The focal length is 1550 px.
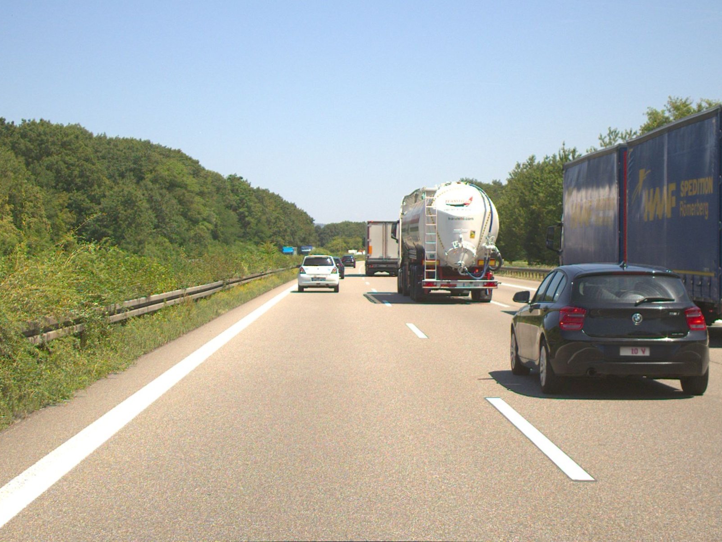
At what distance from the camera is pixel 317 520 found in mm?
8994

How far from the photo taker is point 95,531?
8.46 m

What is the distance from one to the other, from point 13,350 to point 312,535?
7456 millimetres

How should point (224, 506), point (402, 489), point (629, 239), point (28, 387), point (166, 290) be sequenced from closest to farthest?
point (224, 506)
point (402, 489)
point (28, 387)
point (166, 290)
point (629, 239)

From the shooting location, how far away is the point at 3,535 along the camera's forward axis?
832cm

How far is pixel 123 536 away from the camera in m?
8.27

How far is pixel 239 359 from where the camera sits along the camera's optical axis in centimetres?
2220

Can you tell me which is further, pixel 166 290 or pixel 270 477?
pixel 166 290

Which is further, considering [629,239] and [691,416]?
[629,239]

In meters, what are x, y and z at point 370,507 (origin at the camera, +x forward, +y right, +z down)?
(9.37, 0.06, 1.42)

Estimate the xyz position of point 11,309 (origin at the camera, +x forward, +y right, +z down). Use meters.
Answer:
(14.07, -3.19, 0.35)

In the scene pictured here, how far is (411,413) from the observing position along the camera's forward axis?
14814 millimetres

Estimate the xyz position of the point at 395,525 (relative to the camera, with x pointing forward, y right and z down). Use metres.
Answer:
(8.77, 0.20, 1.43)

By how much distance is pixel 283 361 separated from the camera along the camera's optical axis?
21464 mm

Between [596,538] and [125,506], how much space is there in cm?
283

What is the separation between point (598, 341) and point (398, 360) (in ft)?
24.3

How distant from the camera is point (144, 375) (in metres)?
19.1

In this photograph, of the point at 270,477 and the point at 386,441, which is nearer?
the point at 270,477

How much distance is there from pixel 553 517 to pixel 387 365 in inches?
477

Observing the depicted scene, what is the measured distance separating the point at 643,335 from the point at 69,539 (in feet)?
26.3

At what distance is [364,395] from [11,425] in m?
4.18

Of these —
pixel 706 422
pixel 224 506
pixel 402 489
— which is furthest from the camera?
pixel 706 422

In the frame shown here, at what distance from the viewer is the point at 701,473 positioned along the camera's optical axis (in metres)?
10.8
